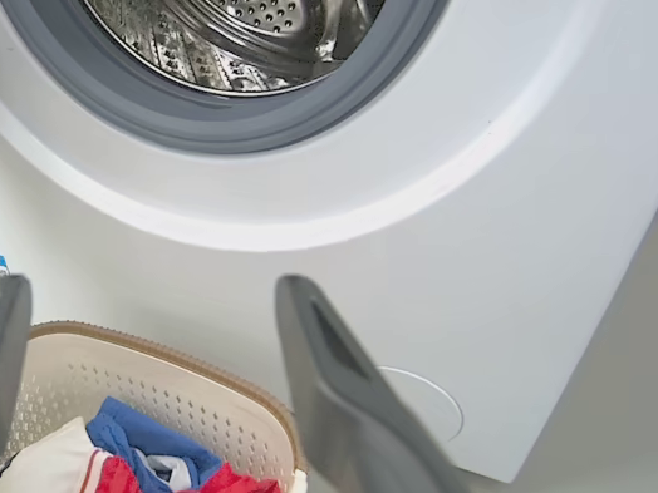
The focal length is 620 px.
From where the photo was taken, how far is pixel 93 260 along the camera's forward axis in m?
0.575

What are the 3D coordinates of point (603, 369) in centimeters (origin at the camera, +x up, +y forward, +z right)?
(-13.5, 77.7, 28.7)

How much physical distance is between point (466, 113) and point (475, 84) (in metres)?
0.019

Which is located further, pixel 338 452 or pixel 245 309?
pixel 245 309

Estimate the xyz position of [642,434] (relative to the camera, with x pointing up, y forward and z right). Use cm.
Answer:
(-18.8, 71.4, 30.0)

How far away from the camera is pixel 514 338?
1.653 ft

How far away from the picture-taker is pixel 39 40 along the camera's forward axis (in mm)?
461

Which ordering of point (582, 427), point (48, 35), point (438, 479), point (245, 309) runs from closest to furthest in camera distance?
1. point (438, 479)
2. point (48, 35)
3. point (245, 309)
4. point (582, 427)

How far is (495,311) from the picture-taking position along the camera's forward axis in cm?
49.3

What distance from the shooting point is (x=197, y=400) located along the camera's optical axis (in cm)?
54.5

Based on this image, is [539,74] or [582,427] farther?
[582,427]

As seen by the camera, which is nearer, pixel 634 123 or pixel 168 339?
pixel 634 123

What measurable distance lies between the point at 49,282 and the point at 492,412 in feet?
1.431

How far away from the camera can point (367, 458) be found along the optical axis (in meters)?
0.083

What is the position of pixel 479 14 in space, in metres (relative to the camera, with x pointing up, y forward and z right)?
(0.130, 0.387, 0.080)

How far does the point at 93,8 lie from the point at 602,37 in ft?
1.249

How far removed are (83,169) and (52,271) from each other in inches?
5.63

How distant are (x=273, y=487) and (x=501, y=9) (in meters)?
0.371

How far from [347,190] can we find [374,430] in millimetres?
395

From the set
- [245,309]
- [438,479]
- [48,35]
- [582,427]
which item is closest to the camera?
[438,479]

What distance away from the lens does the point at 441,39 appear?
15.75 inches

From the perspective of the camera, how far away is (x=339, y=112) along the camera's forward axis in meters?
0.439

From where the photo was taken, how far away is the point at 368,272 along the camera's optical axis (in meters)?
0.497
